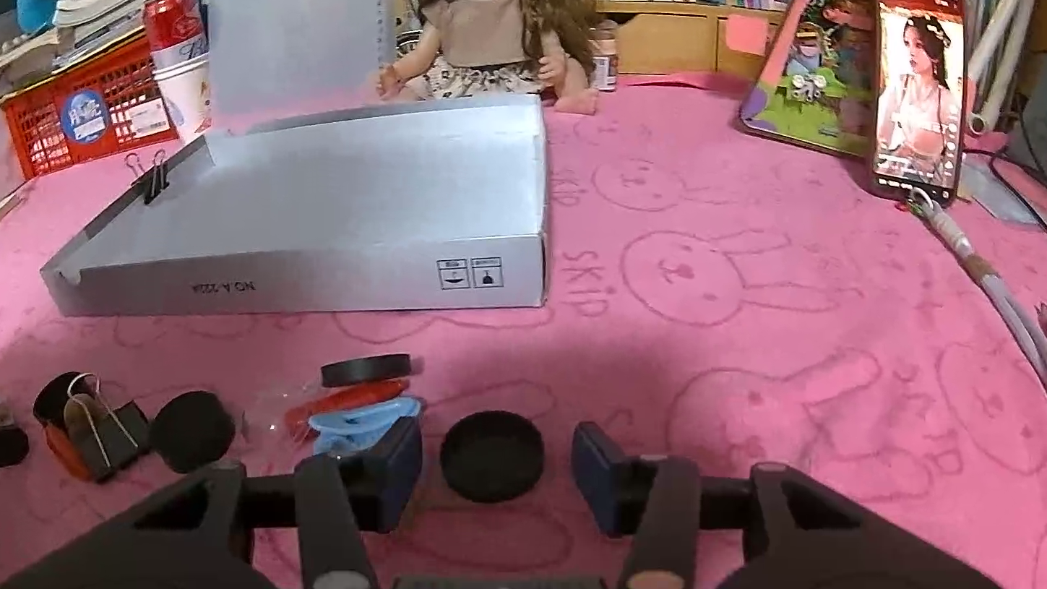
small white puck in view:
no
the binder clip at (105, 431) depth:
168 mm
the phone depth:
267 mm
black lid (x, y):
(493, 466)
